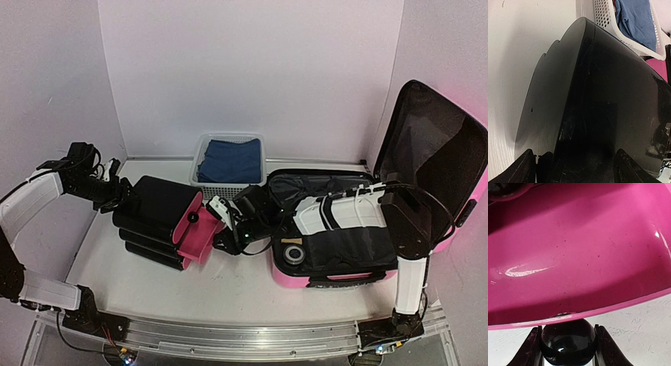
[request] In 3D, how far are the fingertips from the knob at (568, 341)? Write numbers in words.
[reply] two centimetres
